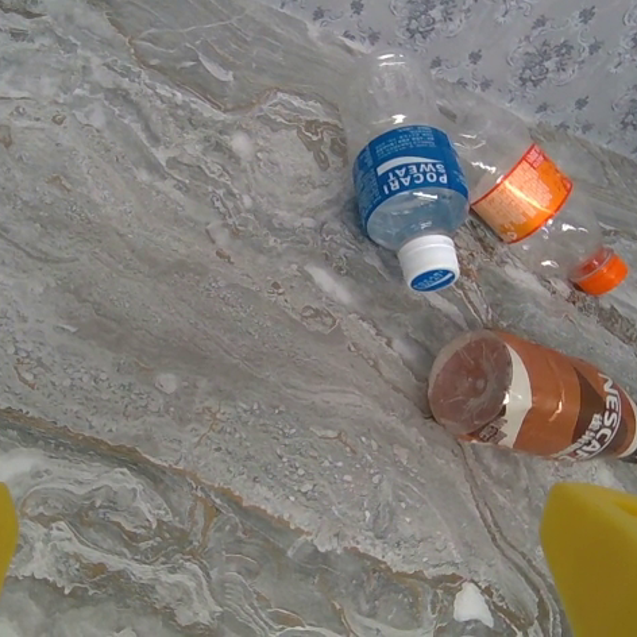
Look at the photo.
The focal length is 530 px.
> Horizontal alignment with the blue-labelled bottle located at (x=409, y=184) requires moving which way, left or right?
right
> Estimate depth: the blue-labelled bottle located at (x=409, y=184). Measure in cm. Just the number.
29.2
